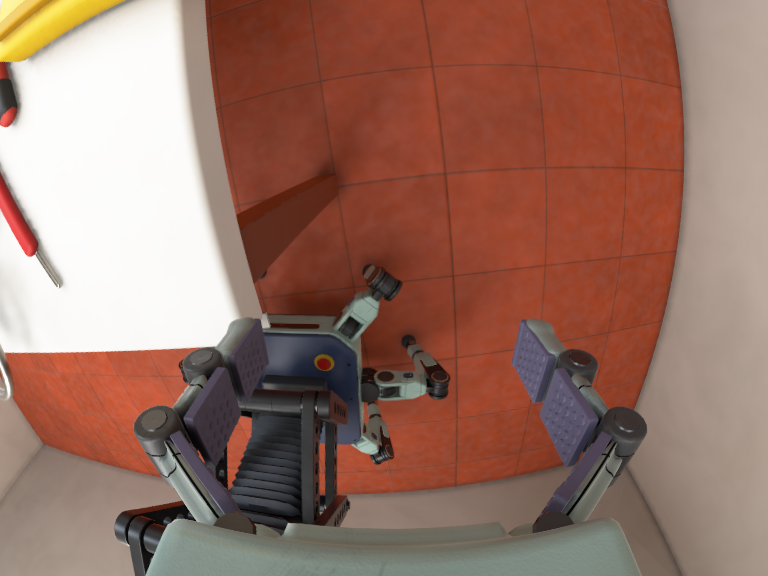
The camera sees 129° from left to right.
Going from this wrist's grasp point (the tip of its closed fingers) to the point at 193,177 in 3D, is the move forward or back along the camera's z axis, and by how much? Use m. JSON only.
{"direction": "forward", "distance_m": 0.064}

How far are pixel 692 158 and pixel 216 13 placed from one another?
62.22 inches

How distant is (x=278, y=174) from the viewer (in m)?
0.884

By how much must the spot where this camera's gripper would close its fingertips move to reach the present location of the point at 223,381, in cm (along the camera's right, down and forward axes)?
(-5.4, 0.8, -4.0)

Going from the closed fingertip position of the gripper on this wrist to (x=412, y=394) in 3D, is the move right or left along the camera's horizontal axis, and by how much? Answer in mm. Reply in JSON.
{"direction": "right", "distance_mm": 71}

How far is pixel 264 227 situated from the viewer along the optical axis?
36.5 cm

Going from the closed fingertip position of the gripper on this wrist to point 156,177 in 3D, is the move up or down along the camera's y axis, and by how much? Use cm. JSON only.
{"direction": "up", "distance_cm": 10.2}

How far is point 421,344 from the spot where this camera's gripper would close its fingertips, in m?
0.982

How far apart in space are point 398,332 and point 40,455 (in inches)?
124.54

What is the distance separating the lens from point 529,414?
123.8 centimetres

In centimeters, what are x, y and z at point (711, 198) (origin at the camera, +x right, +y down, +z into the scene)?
(106.7, -29.2, 71.7)

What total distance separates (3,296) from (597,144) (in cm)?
135.2

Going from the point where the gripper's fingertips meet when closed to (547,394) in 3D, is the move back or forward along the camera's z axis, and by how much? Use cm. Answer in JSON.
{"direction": "back", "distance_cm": 3.3}

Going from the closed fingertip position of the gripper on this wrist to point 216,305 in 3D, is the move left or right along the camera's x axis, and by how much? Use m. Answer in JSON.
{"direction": "left", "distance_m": 0.132}

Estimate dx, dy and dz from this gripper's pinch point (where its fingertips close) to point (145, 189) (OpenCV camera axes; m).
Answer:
(-0.180, -0.096, 0.065)

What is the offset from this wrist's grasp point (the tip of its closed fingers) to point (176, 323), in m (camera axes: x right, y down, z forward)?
(-0.177, 0.007, 0.110)

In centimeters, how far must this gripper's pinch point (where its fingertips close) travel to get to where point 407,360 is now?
101.4

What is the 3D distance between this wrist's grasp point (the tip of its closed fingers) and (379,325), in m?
0.939

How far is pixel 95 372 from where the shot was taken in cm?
122.1

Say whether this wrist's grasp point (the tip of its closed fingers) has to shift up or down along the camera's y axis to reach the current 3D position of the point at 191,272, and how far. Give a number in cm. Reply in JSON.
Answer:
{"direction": "up", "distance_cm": 3.4}
